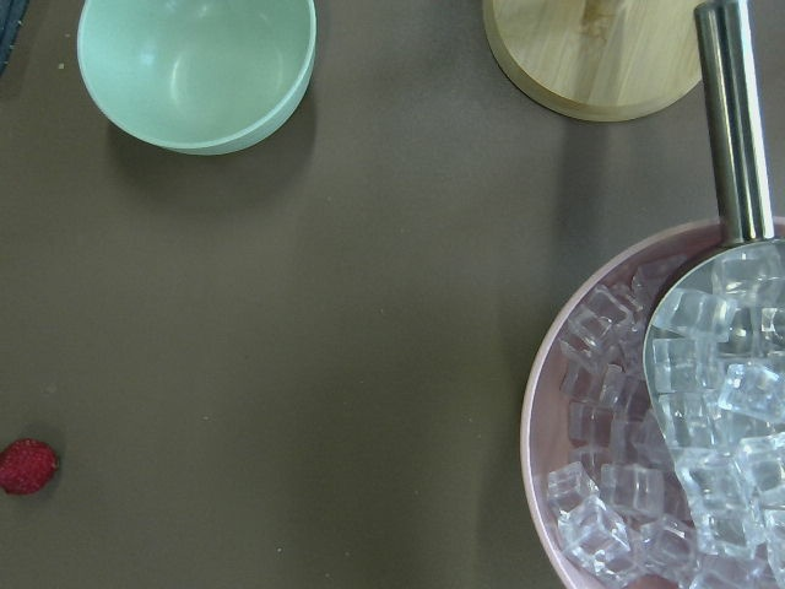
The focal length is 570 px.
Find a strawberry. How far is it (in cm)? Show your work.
Position in the image: (28, 460)
Opposite edges: (28, 438), (28, 493)
Size in the image = 493 - 438 = 55 px
Physical size ≈ 3.1 cm
Depth = focal length * physical size / size in the image = 570 * 3.1 / 55 = 32.1 cm
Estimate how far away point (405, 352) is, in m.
0.345
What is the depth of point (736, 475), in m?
0.243
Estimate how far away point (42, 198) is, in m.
0.369
